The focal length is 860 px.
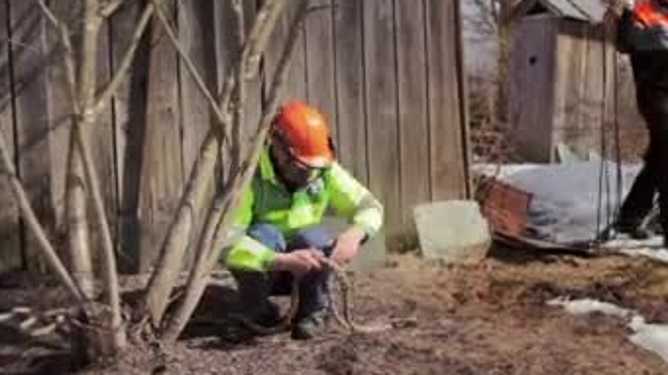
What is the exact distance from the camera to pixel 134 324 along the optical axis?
3.17m

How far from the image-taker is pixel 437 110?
552cm

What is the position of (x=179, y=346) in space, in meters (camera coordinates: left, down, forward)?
(0.57, 0.59, 3.33)

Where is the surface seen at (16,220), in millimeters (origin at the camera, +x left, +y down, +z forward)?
(1562, 160, 4418)

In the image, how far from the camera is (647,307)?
398 centimetres

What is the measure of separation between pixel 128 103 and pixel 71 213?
4.96 feet

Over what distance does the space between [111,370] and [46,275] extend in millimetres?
1576

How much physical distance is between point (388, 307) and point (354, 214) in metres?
0.57

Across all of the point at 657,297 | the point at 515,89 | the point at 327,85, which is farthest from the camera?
the point at 515,89

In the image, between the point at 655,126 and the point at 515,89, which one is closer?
the point at 655,126

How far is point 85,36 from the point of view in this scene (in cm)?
311

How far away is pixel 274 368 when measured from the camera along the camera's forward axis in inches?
124

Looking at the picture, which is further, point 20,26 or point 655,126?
point 655,126

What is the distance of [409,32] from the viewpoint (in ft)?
17.6

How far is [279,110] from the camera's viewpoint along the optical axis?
12.0ft

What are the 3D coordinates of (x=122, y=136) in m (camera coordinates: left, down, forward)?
(1.10, -0.27, 4.60)

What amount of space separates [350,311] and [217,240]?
97 centimetres

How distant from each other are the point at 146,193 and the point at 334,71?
1323mm

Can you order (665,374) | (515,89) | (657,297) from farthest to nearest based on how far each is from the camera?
(515,89) → (657,297) → (665,374)

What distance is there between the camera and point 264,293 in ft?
12.1

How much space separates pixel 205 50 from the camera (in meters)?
4.76

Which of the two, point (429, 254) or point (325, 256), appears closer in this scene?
point (325, 256)

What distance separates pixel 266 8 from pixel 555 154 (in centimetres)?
977
